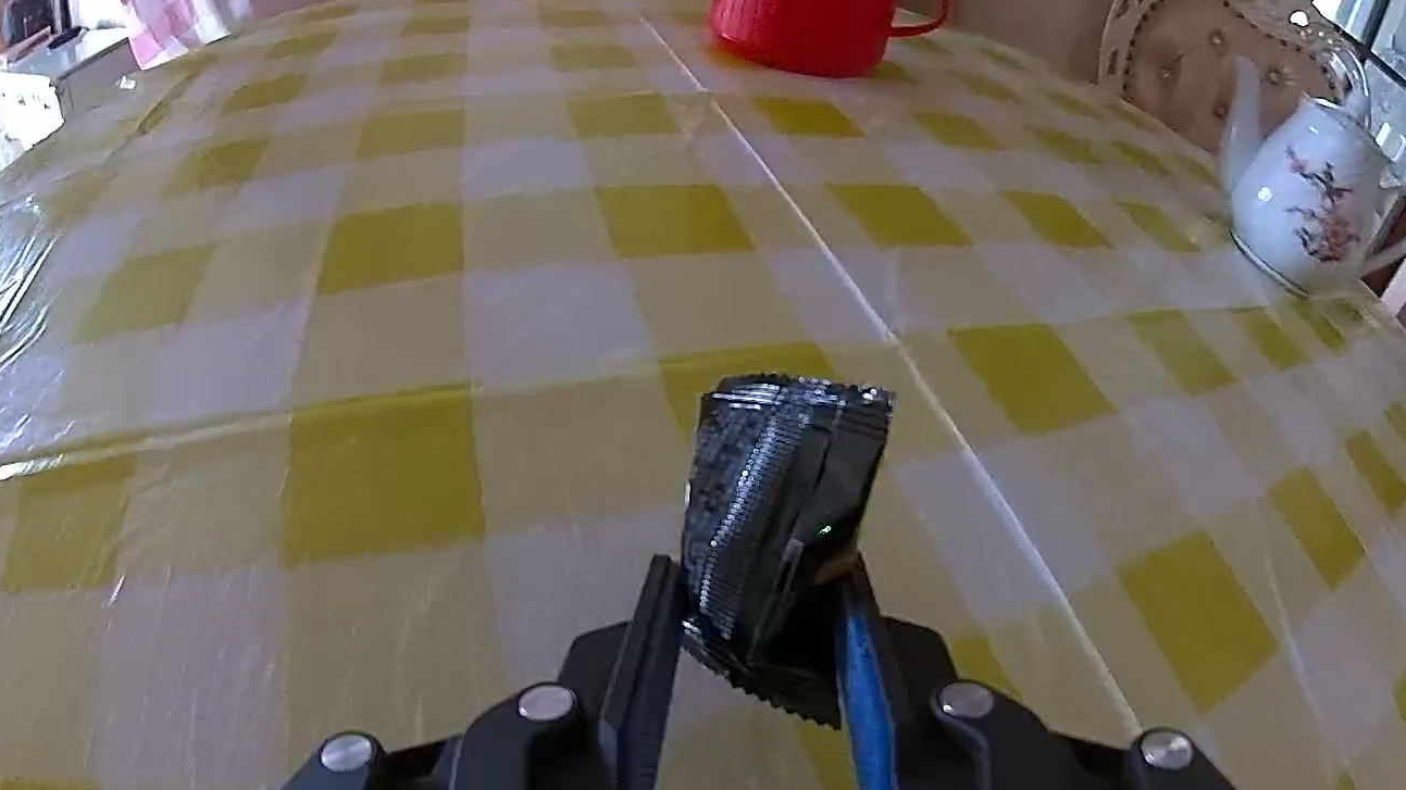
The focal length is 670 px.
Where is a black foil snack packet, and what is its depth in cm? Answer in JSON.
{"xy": [789, 454], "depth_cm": 10.7}
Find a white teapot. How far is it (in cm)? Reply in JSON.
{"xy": [1308, 189], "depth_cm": 34.2}
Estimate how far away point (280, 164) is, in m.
0.25
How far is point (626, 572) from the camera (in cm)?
15.5
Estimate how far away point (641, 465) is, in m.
0.18
